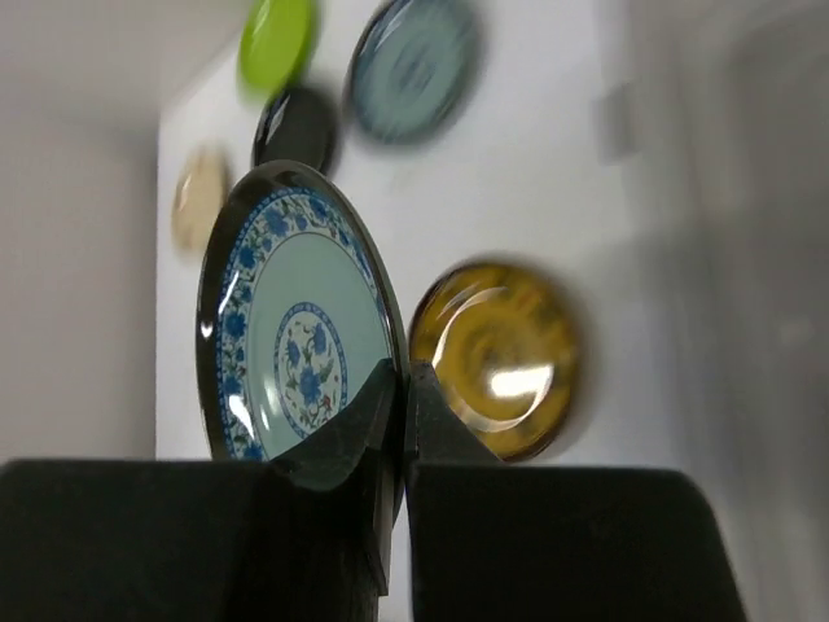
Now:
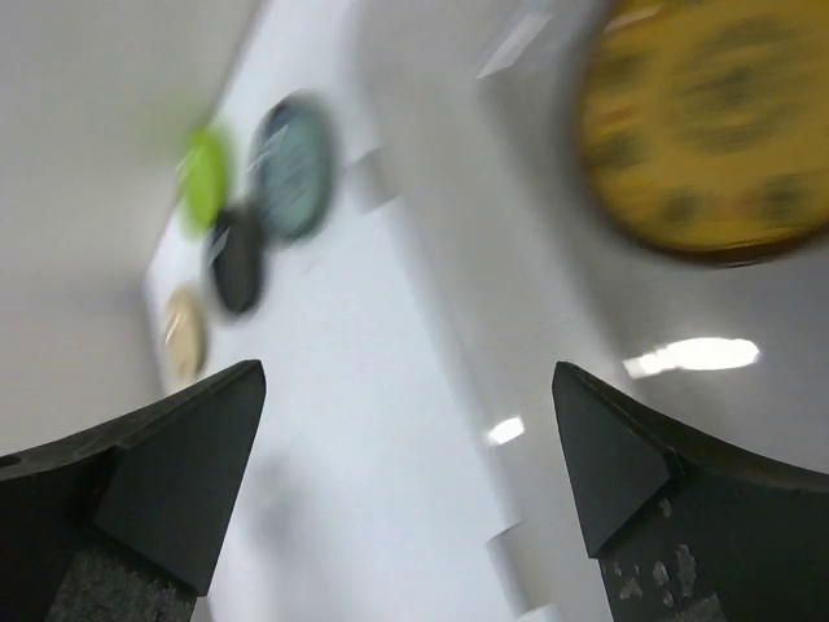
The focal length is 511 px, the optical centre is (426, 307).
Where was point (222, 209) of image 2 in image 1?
[294, 82]
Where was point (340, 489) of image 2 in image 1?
hidden
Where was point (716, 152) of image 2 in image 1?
out of view
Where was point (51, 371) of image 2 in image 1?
[31, 198]
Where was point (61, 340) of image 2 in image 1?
[49, 167]
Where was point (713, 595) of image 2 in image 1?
on the gripper
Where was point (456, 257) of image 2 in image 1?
[615, 229]
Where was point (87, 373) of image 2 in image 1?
[71, 213]
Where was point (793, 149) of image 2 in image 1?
out of view
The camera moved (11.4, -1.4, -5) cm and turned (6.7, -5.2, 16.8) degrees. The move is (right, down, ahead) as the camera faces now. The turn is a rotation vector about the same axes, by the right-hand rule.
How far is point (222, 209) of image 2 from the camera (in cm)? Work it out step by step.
Same point in image 1: (294, 82)
Lens distortion: small
Without the rotation = (294, 82) rotated by (-6.7, 5.2, -16.8) degrees = (299, 191)
Disparity in x = 299 - 222 = 77 px
Pixels from centre = 299 - 426 = -127 px
Depth = (focal length × move right - pixels from centre × move ahead) / disparity = (511 × 11.4 - (-127) × (-5)) / 77 = (5825.4 - 635) / 77 = 5190.4 / 77 = 67.4 cm
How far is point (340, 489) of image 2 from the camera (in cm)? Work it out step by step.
Same point in image 1: hidden, so can't triangulate
Depth by eye ≈ 49.8 cm
